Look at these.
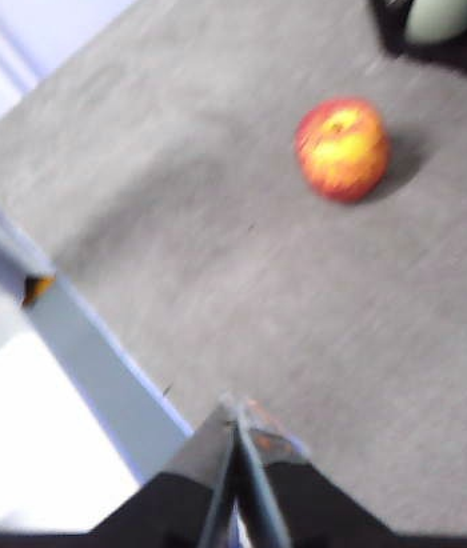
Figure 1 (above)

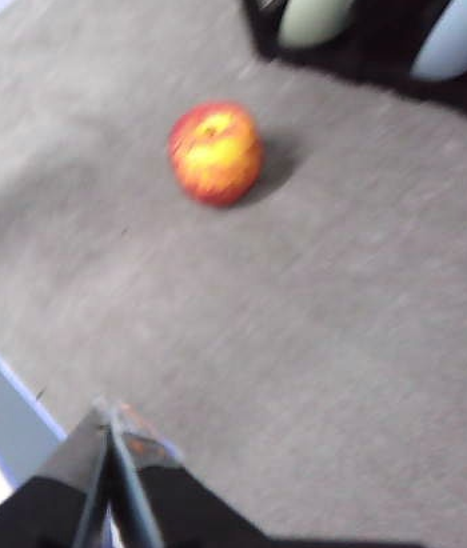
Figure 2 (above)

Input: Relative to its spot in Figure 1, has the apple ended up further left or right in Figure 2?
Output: Left.
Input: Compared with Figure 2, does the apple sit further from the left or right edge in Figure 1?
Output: Left.
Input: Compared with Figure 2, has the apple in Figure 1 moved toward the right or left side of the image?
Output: Right.
